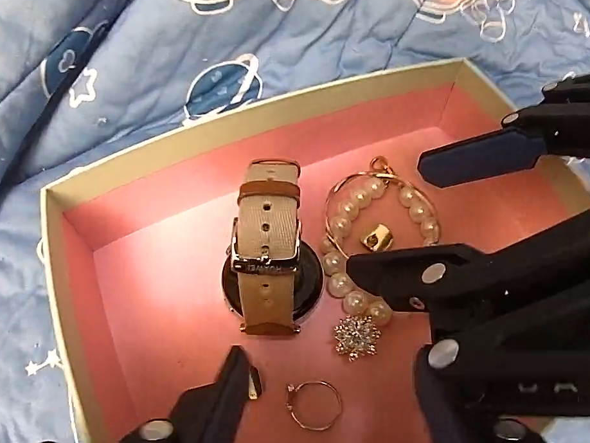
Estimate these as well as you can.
- which way does the box at (125, 171) move in the image to get to the sparkly snowflake, up or down?
= down
- which direction does the box at (125, 171) have to move sideways to be centered in the pic?
= right
- Which horizontal direction in the frame leads the watch to the sparkly snowflake?
= right
- Is the sparkly snowflake too big across to fit between gripper fingers set to 3cm? (yes/no)
= no
- For the box at (125, 171) to reach the watch, which vertical direction in the image does it need to move?
= down
